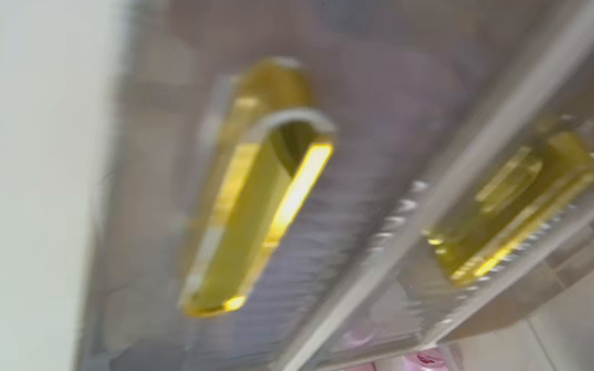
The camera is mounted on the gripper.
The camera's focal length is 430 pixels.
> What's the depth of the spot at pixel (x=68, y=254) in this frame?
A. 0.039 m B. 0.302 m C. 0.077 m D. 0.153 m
C
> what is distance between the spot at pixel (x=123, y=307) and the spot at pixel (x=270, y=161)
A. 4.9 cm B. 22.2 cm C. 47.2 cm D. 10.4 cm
A
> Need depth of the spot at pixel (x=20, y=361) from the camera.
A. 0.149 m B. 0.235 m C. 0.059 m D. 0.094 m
D
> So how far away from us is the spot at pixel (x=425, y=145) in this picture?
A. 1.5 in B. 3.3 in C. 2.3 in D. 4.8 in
B
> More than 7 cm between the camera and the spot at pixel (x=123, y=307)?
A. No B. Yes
B
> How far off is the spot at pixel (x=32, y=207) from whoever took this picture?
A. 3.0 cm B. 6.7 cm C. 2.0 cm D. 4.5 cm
B
